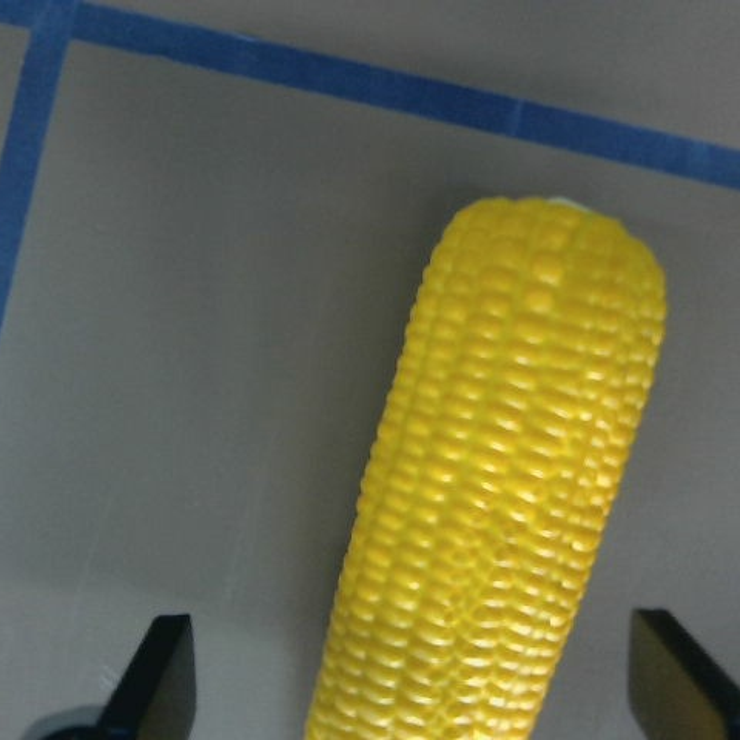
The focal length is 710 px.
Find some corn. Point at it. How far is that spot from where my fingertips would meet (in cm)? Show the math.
Where the fingertips would meet: at (404, 628), depth ≈ 16.0 cm
Corn: at (518, 396), depth ≈ 13.1 cm
Ahead = object depth - fingertip depth = 13.1 - 16.0 = -2.9 cm
Right of the fingertips ≈ 1.9 cm
Down from the fingertips ≈ -5.3 cm
Distance = √(ahead² + right² + down²) = √((-2.9)² + 1.9² + (-5.3)²) = 6.3 cm
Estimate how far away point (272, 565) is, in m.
0.176
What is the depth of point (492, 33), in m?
0.175
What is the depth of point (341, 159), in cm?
17.5
